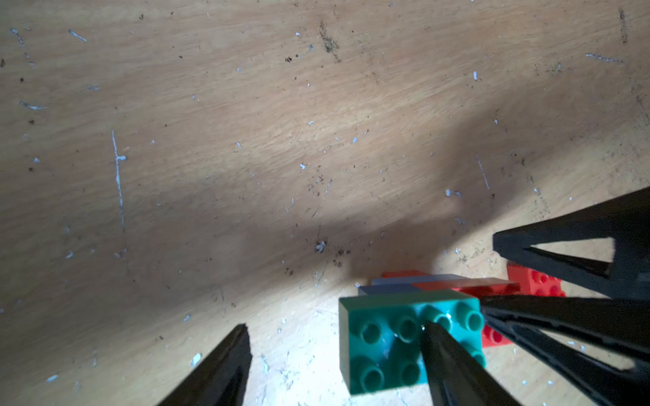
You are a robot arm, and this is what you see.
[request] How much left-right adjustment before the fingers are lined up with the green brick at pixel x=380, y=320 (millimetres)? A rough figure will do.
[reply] 18 mm right
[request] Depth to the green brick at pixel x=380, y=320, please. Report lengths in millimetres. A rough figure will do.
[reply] about 87 mm
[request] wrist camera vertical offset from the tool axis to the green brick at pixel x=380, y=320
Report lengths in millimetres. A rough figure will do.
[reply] 12 mm up
